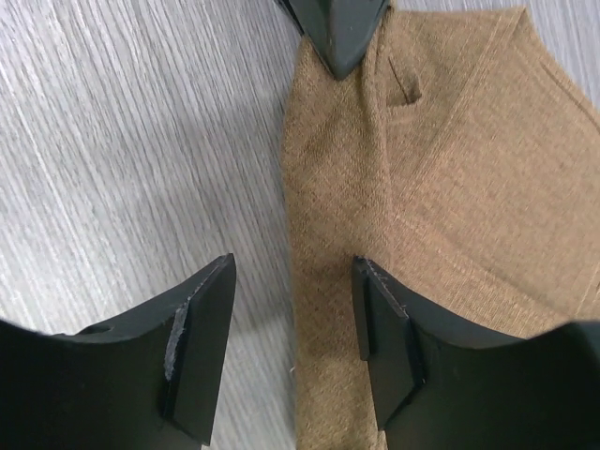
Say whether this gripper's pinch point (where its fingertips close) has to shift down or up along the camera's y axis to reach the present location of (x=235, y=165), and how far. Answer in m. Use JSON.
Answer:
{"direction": "up", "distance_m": 0.046}

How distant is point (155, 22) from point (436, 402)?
6.95 inches

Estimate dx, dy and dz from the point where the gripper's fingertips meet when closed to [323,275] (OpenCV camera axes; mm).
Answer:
(13, 6, 23)

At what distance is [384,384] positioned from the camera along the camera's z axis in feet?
0.340

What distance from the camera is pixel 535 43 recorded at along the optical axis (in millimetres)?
225

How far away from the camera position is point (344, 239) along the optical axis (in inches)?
6.75

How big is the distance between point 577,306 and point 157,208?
27.0cm

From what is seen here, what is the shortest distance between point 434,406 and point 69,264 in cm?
14.9

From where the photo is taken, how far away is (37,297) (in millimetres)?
149

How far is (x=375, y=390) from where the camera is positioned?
0.117m

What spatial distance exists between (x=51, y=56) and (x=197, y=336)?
0.436 ft

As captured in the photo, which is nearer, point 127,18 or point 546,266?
point 127,18

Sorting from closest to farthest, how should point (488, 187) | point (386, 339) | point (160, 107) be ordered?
point (386, 339) < point (160, 107) < point (488, 187)

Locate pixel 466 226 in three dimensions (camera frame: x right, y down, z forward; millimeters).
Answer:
(96, 1, 214)

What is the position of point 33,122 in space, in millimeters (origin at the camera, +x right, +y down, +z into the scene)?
(-108, -41, 146)

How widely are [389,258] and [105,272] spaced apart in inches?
5.22

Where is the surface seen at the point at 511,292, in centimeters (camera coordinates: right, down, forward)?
(13.0, 4.2, 22.6)

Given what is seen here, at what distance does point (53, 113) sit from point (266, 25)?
10.1cm

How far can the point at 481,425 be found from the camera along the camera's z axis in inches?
2.17

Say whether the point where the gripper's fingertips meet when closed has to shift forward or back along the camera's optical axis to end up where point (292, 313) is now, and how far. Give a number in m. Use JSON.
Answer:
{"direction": "forward", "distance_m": 0.033}

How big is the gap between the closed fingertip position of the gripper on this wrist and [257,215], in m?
0.039

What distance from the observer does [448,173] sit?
0.209m

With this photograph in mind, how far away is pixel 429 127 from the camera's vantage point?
20.3 centimetres

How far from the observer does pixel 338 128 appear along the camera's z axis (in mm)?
167

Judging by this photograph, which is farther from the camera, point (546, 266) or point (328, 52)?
point (546, 266)

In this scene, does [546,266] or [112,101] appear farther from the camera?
[546,266]

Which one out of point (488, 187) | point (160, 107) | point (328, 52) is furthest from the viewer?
point (488, 187)
